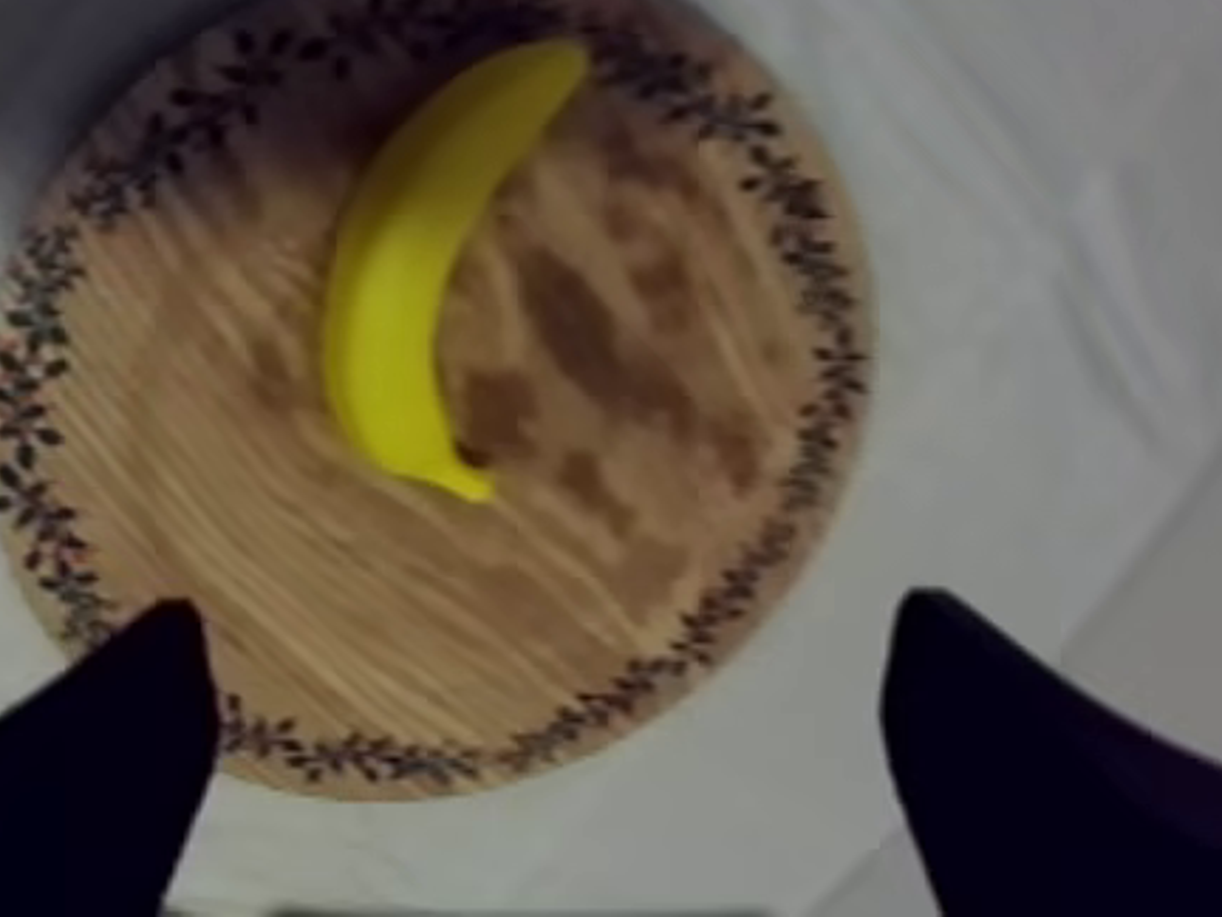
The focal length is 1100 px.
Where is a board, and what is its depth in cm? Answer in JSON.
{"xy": [674, 420], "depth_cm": 38.1}
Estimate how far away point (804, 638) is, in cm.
45.7
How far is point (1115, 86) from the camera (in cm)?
39.9
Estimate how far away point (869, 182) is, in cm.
37.5
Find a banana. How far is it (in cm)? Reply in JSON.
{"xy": [422, 261], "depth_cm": 28.9}
